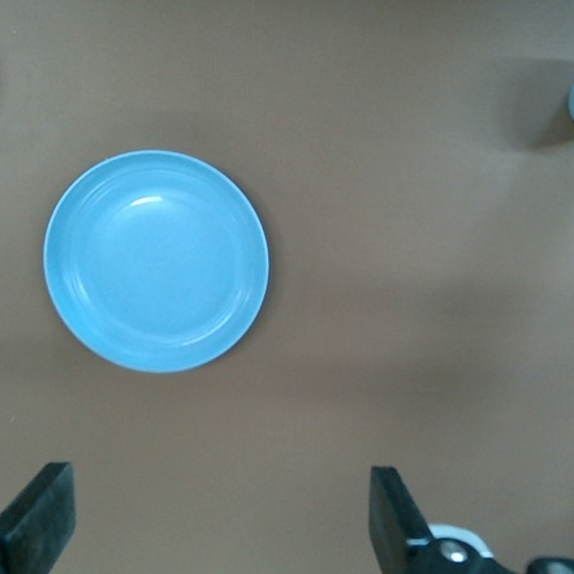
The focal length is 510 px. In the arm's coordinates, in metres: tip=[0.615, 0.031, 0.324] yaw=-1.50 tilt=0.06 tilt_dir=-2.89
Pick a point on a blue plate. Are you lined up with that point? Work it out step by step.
Blue plate: at (156, 254)
Going straight down, the gripper lands at: (240, 302)
Offset right in the image: about -0.076 m
Offset up in the image: about 0.045 m
Image right, in the arm's axes = (cos(yaw), sin(yaw)) = (cos(-1.50), sin(-1.50)) = (0.071, -0.997)
Image up, in the arm's axes = (-sin(yaw), cos(yaw)) = (0.997, 0.071)
Move = offset right * image right + offset up * image up = -0.076 * (0.071, -0.997) + 0.045 * (0.997, 0.071) = (0.039, 0.079) m
Target = tip + move = (0.615, 0.031) + (0.039, 0.079) = (0.654, 0.110) m
Length of the move = sqrt(0.039^2 + 0.079^2) = 0.088 m
Lined up (within 0.02 m)? 0.088 >= 0.02, so no
